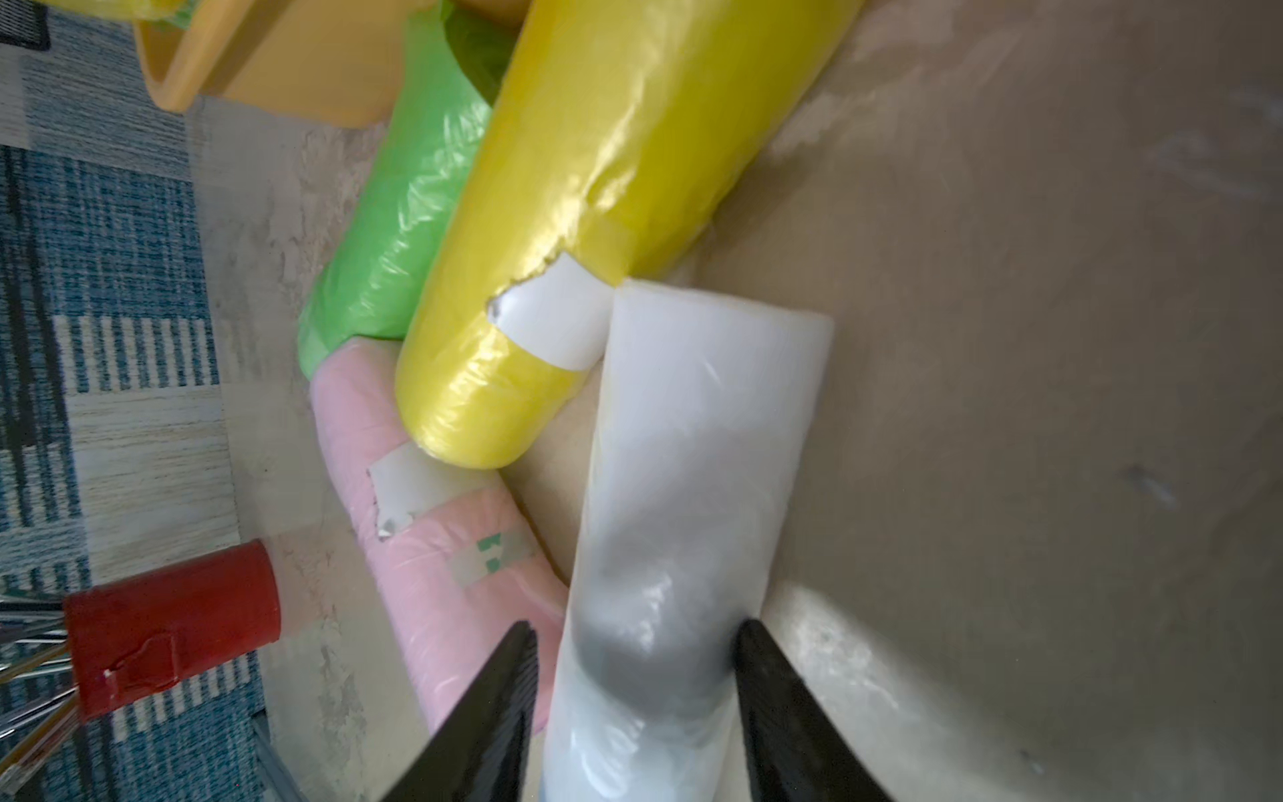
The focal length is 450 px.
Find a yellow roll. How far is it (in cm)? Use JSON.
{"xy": [648, 93], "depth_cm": 7.6}
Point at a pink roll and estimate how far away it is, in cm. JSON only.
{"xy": [461, 569], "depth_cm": 13.5}
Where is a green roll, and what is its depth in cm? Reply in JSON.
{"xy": [367, 288], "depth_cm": 15.5}
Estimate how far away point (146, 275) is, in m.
0.469
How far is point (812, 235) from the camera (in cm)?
10.1
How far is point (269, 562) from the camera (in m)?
0.408
